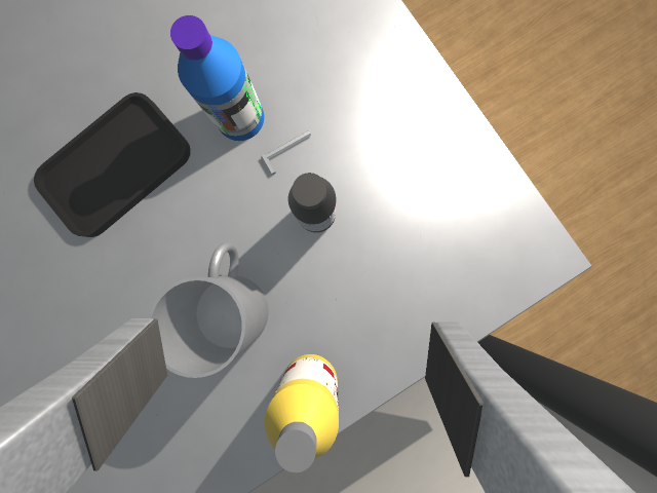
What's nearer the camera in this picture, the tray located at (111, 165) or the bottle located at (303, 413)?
I'd say the bottle.
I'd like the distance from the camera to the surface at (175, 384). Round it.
About 15 inches.
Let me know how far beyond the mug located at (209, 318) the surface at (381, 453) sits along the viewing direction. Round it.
17 inches farther.
